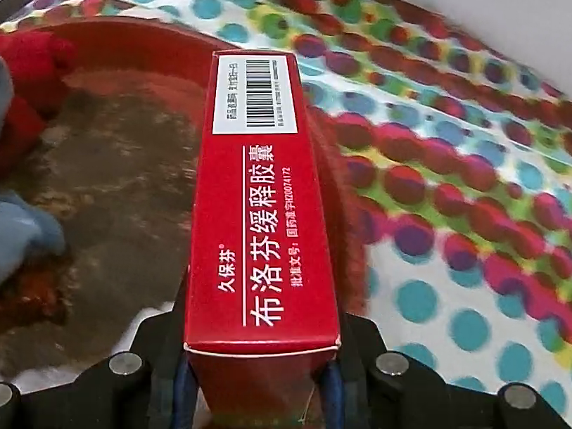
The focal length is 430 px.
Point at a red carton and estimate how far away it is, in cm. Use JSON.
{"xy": [259, 316], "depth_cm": 8.0}
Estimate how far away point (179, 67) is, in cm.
29.0
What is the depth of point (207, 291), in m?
0.084
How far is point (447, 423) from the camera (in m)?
0.059
